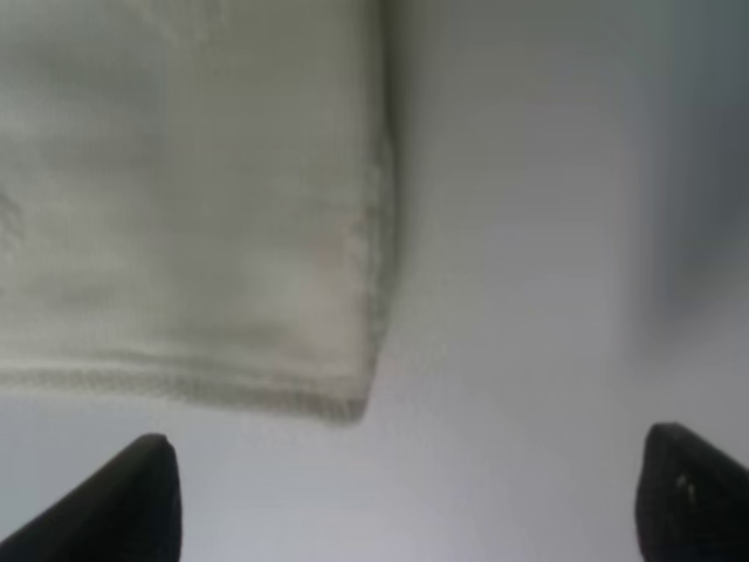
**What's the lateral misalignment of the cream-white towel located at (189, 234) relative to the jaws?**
left: 38 mm

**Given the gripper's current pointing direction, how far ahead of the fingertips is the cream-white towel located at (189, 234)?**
22 mm

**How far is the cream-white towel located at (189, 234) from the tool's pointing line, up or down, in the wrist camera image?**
up: 34 mm

